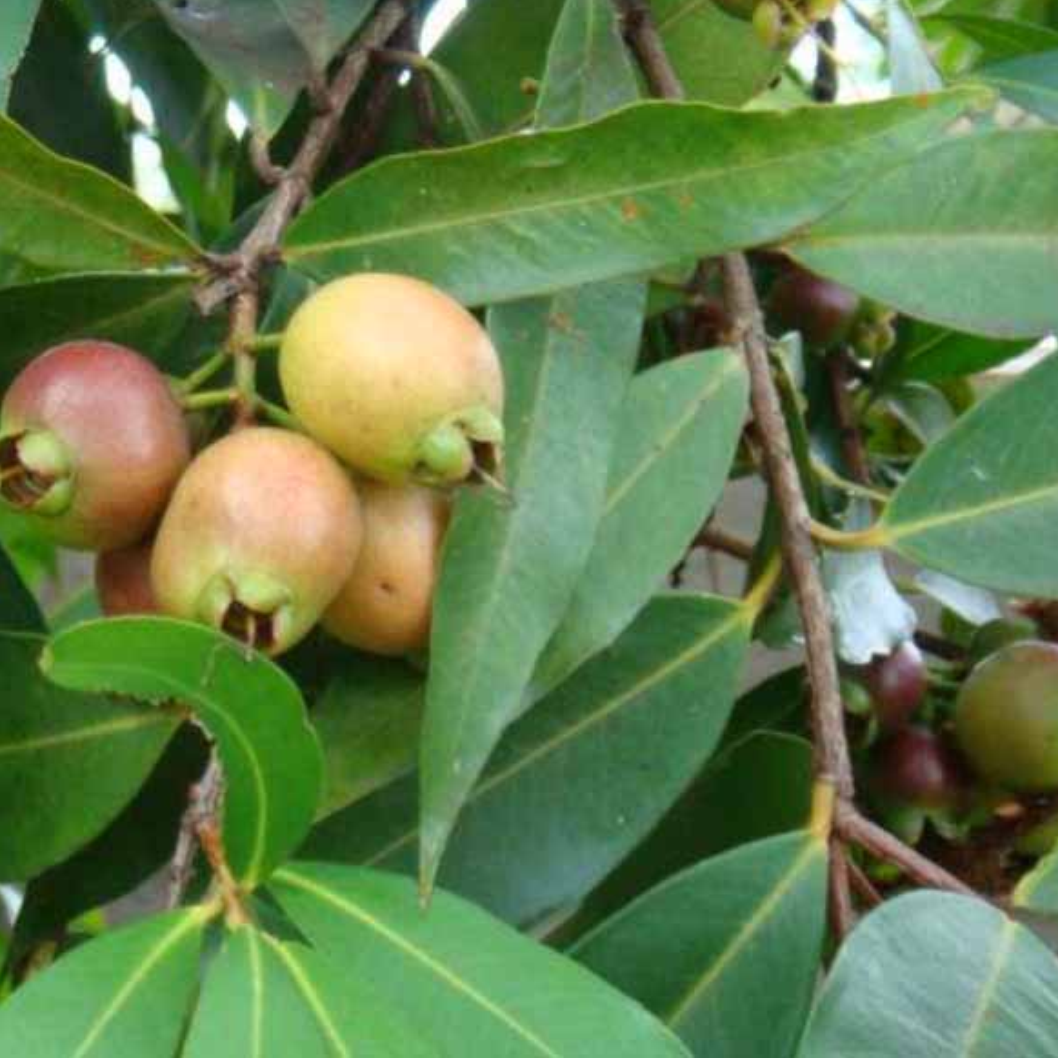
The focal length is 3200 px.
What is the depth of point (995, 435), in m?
0.567
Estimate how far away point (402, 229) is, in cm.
52.7
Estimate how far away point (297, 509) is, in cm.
48.7
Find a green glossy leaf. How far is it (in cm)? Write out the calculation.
Position in the image: (608, 191)
Edges: (286, 251), (973, 99)
Size in pixels = √((973 − 286)² + (251 − 99)²) = 704 px
Actual size ≈ 11.2 cm
Depth = focal length × actual size / size in pixels = 3200 × 11.2 / 704 = 50.9 cm
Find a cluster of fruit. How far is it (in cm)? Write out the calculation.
Position in the image: (269, 482)
Edges: (4, 500), (499, 439)
Size in pixels = √((499 − 4)² + (500 − 439)²) = 499 px
Actual size ≈ 7.8 cm
Depth = focal length × actual size / size in pixels = 3200 × 7.8 / 499 = 50.0 cm
